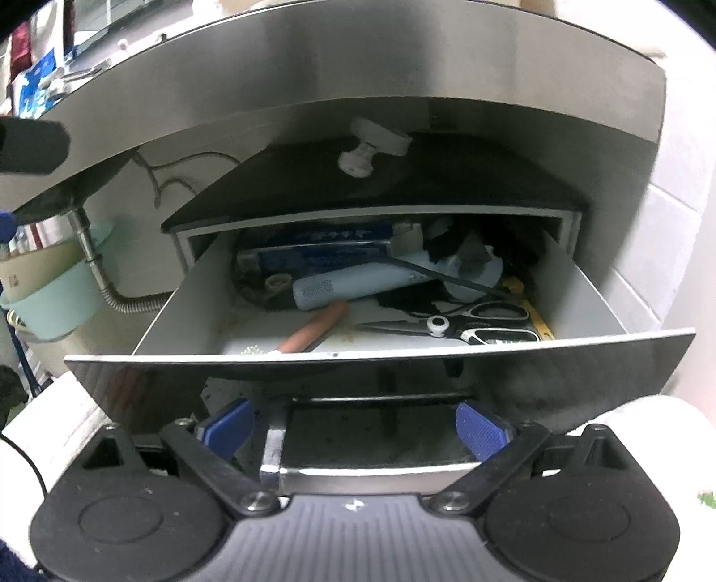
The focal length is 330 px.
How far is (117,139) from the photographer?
0.125 m

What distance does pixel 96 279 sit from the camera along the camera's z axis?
20.00 inches

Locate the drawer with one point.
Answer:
[586,314]

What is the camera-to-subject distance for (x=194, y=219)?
0.995 feet

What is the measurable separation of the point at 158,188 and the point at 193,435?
0.747m

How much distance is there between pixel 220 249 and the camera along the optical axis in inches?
14.55

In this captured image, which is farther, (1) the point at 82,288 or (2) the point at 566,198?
(1) the point at 82,288

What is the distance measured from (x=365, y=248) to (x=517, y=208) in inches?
6.79

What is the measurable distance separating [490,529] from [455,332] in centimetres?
28.1

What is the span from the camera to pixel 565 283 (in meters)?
0.277

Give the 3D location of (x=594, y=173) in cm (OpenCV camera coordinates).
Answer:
(24.0, -15.2, 24.9)

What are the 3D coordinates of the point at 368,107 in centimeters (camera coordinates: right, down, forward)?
(1.9, -40.9, 53.5)

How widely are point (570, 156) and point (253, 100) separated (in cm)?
34.4

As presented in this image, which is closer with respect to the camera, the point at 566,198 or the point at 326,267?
the point at 566,198

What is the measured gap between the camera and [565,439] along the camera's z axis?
78 millimetres

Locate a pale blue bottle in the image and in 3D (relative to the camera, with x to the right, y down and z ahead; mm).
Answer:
[358, 284], at (1, -41, 354)

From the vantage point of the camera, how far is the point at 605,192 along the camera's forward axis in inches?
9.38

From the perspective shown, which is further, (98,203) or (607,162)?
(98,203)

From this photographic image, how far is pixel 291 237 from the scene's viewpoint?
15.41 inches

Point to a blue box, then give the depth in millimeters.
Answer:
(313,253), 382 millimeters
